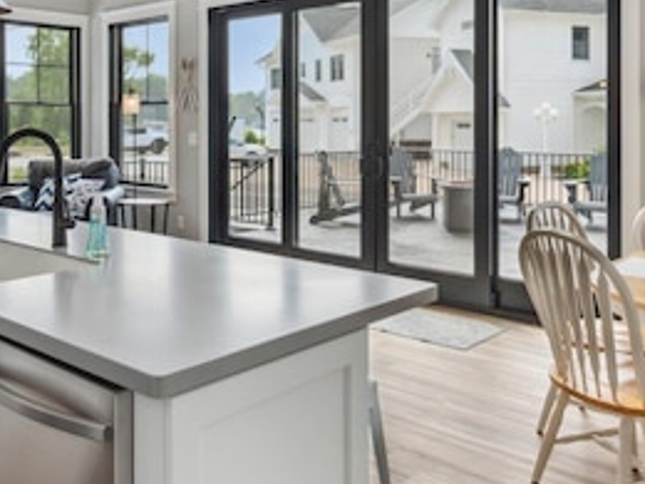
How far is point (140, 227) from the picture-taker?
23.7 ft

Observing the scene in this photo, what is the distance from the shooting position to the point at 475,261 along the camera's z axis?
5334 mm

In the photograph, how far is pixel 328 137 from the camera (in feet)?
19.9

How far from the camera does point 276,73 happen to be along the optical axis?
6275mm

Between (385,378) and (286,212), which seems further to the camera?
(286,212)

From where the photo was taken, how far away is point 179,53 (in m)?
6.85

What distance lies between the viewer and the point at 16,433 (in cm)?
151

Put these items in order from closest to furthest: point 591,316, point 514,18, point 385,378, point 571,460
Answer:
1. point 591,316
2. point 571,460
3. point 385,378
4. point 514,18

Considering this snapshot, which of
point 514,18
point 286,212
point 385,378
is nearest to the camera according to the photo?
point 385,378

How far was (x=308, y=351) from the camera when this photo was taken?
5.20 ft

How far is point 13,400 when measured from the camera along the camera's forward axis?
149 cm

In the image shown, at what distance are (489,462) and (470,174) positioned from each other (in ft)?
8.53

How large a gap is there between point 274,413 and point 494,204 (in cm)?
393

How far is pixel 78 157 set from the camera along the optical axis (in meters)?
7.86

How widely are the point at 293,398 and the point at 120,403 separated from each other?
14.7 inches

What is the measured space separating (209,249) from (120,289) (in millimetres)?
593

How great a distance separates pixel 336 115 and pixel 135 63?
103 inches

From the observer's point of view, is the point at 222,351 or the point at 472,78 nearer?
the point at 222,351

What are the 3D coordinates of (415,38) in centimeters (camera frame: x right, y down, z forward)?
(65, -146, 544)

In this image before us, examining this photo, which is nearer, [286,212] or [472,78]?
[472,78]

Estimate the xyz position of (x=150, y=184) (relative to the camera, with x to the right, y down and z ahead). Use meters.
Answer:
(-1.73, -0.57, 7.41)

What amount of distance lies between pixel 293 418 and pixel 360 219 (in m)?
4.42

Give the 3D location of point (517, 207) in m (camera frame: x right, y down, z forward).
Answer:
(1.24, -0.25, 5.22)
